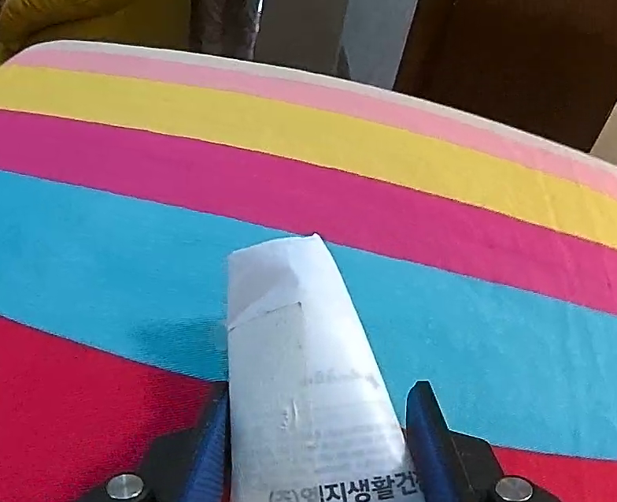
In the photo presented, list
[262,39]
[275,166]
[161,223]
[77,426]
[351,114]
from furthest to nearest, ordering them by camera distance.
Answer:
[262,39]
[351,114]
[275,166]
[161,223]
[77,426]

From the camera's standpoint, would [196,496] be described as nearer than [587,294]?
Yes

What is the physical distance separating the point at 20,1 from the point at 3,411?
711 mm

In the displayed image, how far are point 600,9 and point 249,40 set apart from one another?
4.033 ft

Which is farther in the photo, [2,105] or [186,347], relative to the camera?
[2,105]

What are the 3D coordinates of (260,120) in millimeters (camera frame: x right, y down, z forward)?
(-22, -60, 218)

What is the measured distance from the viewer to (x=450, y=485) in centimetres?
7.6

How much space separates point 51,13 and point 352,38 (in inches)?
30.04

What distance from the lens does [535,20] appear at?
0.434m

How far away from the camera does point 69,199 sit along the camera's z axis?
0.169 meters

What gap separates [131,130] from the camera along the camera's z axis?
0.666 feet

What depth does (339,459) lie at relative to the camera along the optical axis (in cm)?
9.2

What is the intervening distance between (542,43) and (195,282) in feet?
1.584

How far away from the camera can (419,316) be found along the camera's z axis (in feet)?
0.504

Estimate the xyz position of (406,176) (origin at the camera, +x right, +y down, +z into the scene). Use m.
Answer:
(0.042, -0.032, 0.204)

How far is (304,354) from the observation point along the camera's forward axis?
104 millimetres

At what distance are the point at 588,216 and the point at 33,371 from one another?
238mm

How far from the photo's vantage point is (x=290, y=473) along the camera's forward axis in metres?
0.092

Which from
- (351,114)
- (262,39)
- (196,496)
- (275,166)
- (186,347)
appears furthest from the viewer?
(262,39)

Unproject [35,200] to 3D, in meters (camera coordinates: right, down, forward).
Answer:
(-0.107, -0.021, 0.167)

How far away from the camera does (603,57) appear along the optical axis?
0.458 meters

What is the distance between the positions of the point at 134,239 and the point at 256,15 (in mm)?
1444

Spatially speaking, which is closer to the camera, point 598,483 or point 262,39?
point 598,483
